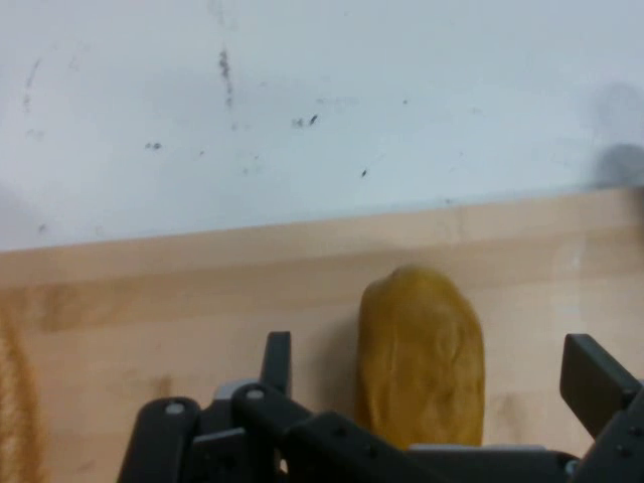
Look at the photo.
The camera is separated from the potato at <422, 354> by 21.7 cm.
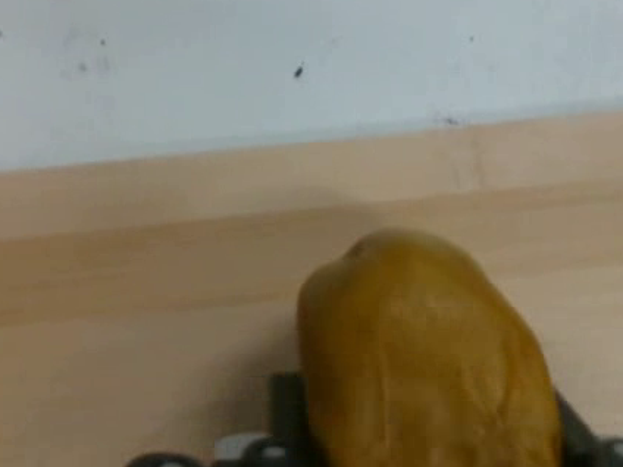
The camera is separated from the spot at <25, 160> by 24.9 cm.
